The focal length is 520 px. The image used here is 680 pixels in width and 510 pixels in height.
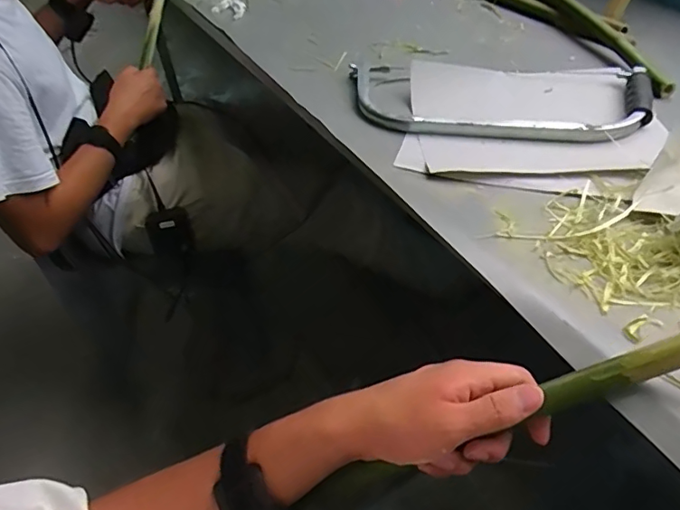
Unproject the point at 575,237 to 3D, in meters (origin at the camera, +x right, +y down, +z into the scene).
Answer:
(0.208, -0.016, 0.462)

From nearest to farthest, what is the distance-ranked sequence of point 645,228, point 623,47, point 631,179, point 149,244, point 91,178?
point 645,228, point 631,179, point 623,47, point 91,178, point 149,244

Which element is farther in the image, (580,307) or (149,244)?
(149,244)

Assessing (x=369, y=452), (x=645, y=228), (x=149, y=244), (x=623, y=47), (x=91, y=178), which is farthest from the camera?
(x=149, y=244)

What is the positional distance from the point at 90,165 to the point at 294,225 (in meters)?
0.39

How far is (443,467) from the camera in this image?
366mm

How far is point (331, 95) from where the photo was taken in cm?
67.7

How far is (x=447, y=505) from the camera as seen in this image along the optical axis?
525 millimetres

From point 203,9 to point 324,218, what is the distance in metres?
0.45

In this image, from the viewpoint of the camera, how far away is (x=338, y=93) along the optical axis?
0.68 m

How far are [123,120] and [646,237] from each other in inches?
30.14

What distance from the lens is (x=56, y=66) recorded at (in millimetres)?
790

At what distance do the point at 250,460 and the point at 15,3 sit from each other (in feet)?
2.48

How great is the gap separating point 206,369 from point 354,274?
49.9 centimetres

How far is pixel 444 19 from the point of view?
851mm

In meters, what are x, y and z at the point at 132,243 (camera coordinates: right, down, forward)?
(-0.374, -0.020, 0.943)

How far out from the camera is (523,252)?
0.45 m

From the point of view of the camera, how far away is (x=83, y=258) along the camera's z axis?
94.4 cm

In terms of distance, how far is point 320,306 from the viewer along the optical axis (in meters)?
1.41

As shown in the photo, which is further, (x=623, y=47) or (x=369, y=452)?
(x=623, y=47)

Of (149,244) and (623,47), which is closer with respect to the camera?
(623,47)

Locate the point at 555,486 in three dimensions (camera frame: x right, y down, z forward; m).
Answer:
(0.216, 0.232, 0.524)

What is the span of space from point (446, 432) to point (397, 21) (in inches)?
28.55
